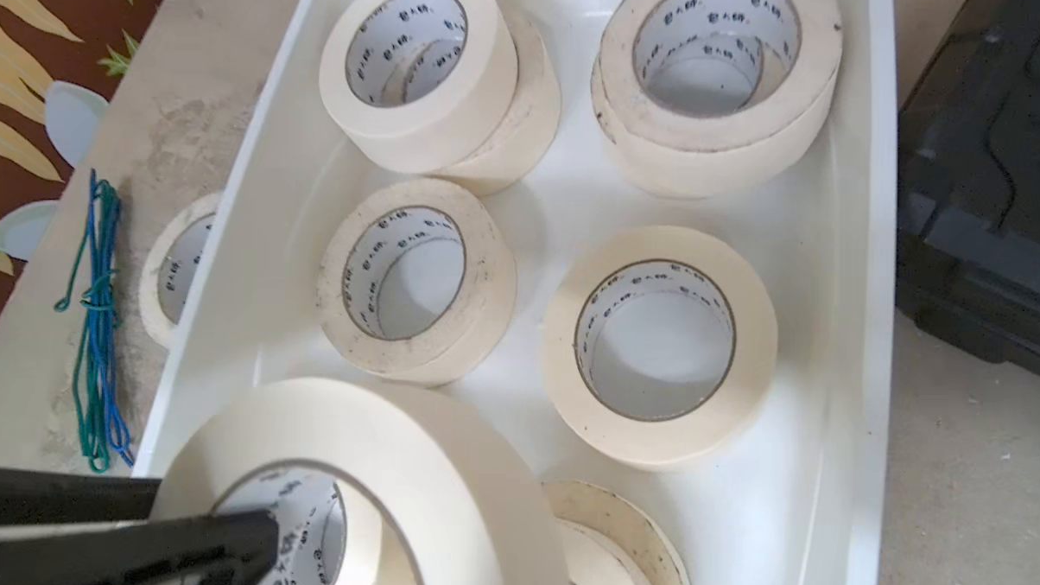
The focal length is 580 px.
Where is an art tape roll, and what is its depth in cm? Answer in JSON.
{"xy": [650, 260], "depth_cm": 30.5}
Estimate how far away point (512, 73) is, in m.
0.352
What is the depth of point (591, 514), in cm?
27.3
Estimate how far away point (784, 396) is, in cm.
29.7
